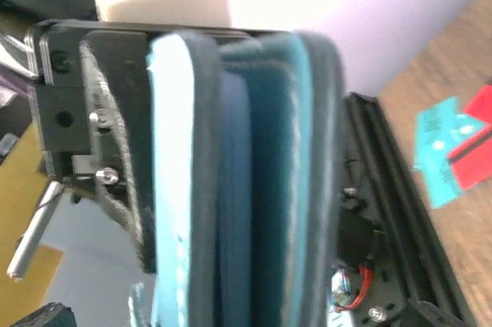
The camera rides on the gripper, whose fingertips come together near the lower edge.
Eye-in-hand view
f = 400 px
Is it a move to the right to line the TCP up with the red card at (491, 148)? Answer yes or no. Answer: yes
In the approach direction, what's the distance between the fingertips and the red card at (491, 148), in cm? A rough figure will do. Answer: 29
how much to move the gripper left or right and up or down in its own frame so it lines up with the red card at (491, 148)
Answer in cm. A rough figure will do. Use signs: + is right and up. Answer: [24, -6]
